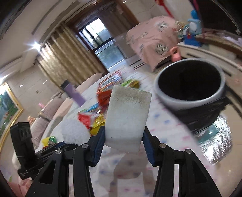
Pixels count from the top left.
depth at the white foam block @ (128, 118) (cm): 10.2
further back: the point at (134, 75) or the point at (134, 58): point at (134, 58)
the point at (154, 45) observed depth (cm): 111.0
the point at (125, 88) depth (from camera) (cm): 10.6
depth reading for the point at (120, 139) (cm): 10.2
